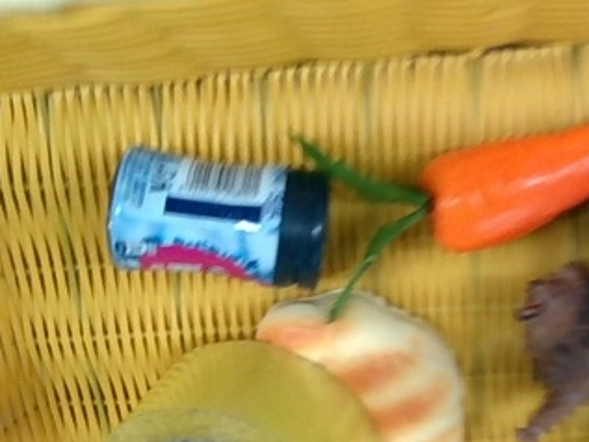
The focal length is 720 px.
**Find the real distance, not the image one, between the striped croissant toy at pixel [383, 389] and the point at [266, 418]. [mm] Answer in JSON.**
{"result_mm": 53}

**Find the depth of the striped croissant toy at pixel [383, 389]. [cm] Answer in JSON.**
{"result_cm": 29.1}

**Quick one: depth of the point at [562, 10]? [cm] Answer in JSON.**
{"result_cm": 25.3}

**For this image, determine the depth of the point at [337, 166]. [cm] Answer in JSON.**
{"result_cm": 29.0}

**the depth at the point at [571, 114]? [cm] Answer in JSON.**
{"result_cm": 29.0}

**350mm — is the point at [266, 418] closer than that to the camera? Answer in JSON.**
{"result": true}

